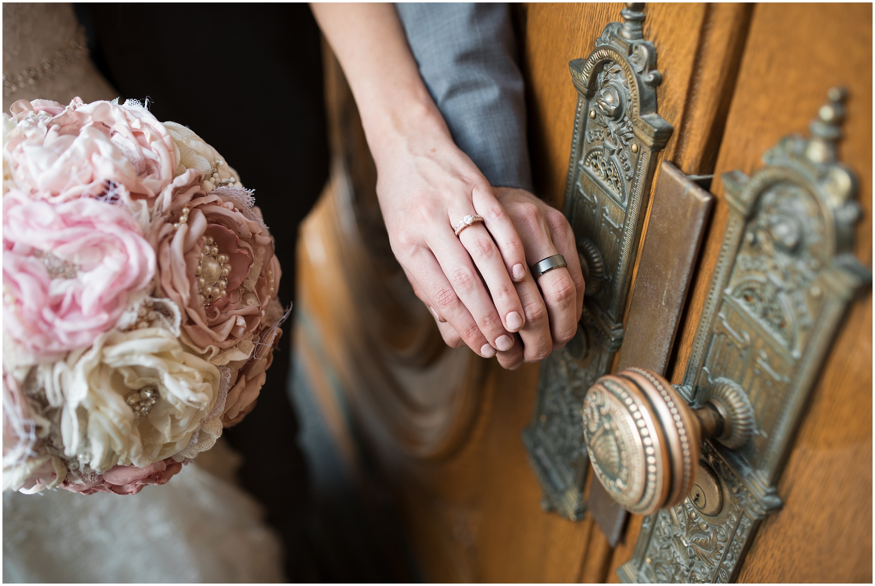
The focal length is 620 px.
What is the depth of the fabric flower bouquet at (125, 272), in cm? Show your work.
Edges: (134, 100), (134, 493)
Actual size ≈ 22.1 cm
Apparent size = 493 − 100 = 393 px
Distance = focal length × actual size / apparent size = 620 × 22.1 / 393 = 34.9 cm
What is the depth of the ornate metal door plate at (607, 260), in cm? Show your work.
Edges: (633, 3), (565, 517)
Actual size ≈ 36.7 cm
Apparent size = √((633 − 565)² + (517 − 3)²) = 518 px
Distance = focal length × actual size / apparent size = 620 × 36.7 / 518 = 43.9 cm
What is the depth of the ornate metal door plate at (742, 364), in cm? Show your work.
Edges: (835, 87), (701, 581)
Actual size ≈ 26.3 cm
Apparent size = √((835 − 701)² + (581 − 87)²) = 512 px
Distance = focal length × actual size / apparent size = 620 × 26.3 / 512 = 31.8 cm
